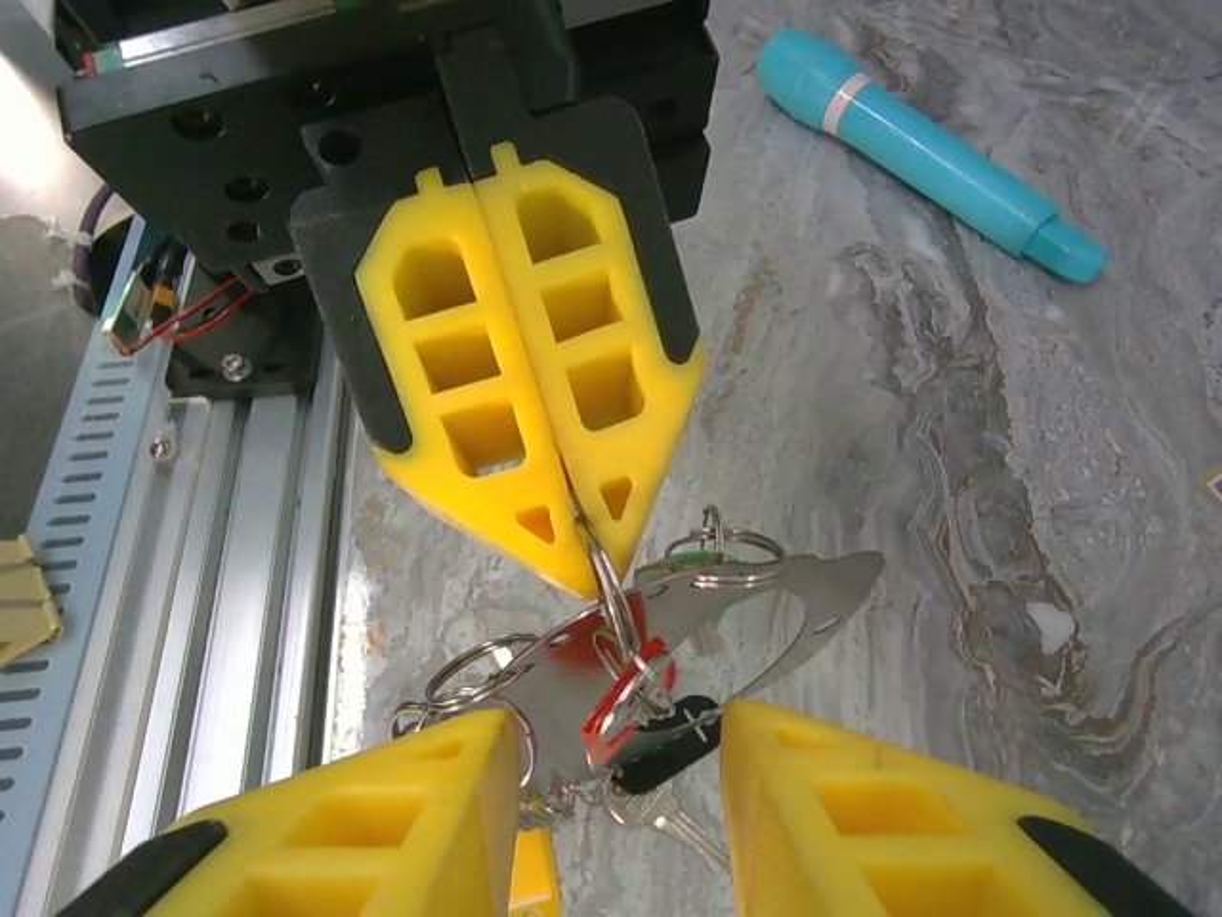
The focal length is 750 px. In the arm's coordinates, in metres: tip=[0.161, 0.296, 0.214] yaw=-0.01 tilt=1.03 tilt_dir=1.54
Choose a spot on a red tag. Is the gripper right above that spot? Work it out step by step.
Red tag: at (644, 673)
Going straight down, the gripper lands at: (602, 875)
Gap right in the picture ≈ 0.005 m
Gap up in the picture ≈ 0.014 m
Picture right, in the arm's axes = (cos(yaw), sin(yaw)) = (cos(-0.01), sin(-0.01)) = (1.000, -0.010)
Picture up, in the arm's axes = (-sin(yaw), cos(yaw)) = (0.010, 1.000)
Move = gap right × picture right + gap up × picture up = 0.005 × (1.000, -0.010) + 0.014 × (0.010, 1.000) = (0.005, 0.014) m
New position = tip + move = (0.161, 0.296) + (0.005, 0.014) = (0.166, 0.310) m
Distance to move = √(0.005² + 0.014²) = 0.015 m
Lined up (within 0.02 m)? 0.015 < 0.02, so yes
